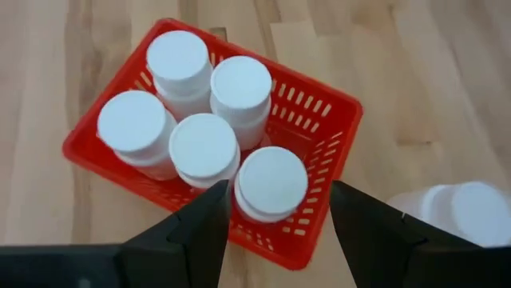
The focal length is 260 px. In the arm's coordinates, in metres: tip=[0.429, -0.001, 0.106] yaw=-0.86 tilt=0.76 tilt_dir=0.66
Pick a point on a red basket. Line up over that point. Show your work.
Red basket: at (316, 114)
Spot straight below the gripper: (275, 202)
Gap right in the picture ≈ 0.035 m
Gap up in the picture ≈ 0.070 m
Picture right, in the arm's axes = (cos(yaw), sin(yaw)) = (cos(-0.86), sin(-0.86)) = (0.652, -0.758)
Picture up, in the arm's axes = (-sin(yaw), cos(yaw)) = (0.758, 0.652)
Move = gap right · picture right + gap up · picture up = 0.035 · (0.652, -0.758) + 0.070 · (0.758, 0.652) = (0.076, 0.019) m
New position = tip + move = (0.429, -0.001) + (0.076, 0.019) = (0.505, 0.018) m
Distance to move = √(0.076² + 0.019²) = 0.078 m
Lined up before moving (within 0.02 m)? 0.078 ≥ 0.02, so no
